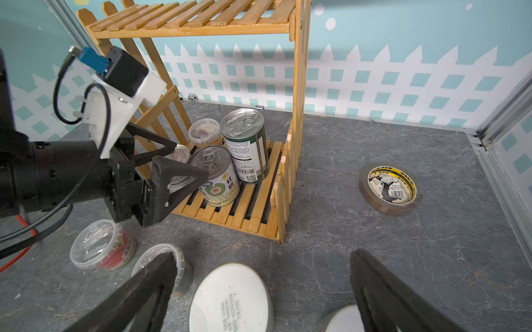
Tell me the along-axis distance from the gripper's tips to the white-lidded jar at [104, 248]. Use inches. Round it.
5 in from the fingertips.
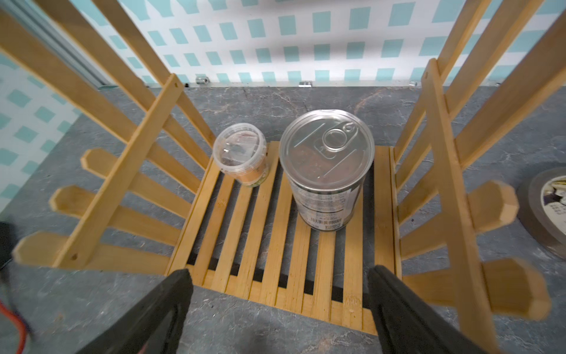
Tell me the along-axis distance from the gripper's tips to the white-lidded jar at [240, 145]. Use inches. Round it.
7 in from the fingertips.
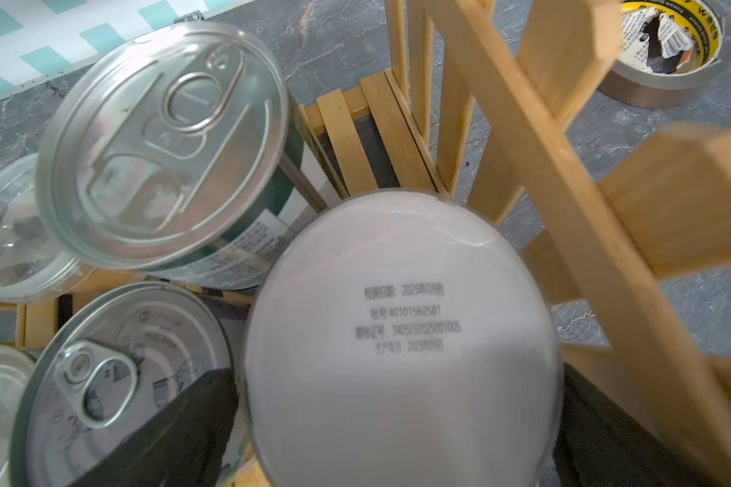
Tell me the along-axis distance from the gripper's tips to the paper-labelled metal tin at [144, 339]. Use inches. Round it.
1 in from the fingertips.
